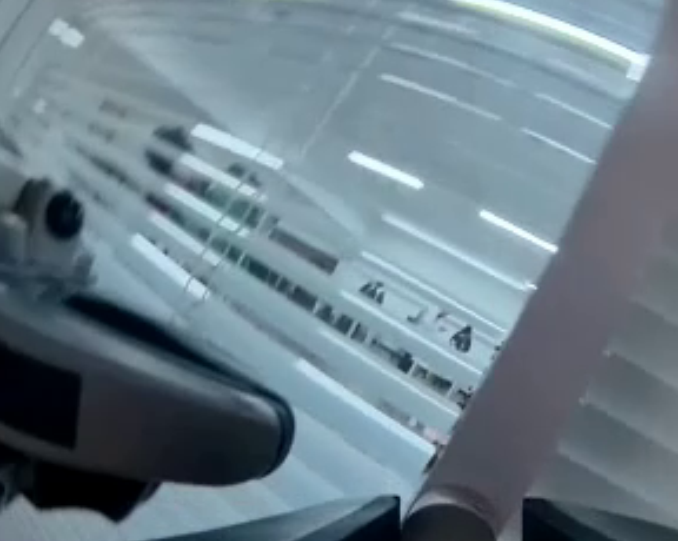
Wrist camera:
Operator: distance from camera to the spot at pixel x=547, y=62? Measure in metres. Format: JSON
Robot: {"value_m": 0.149}
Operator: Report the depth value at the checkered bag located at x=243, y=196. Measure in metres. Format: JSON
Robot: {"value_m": null}
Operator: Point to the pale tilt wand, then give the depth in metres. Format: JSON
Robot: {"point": [563, 295], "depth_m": 0.100}
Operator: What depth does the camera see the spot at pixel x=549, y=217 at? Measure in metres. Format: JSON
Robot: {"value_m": 0.133}
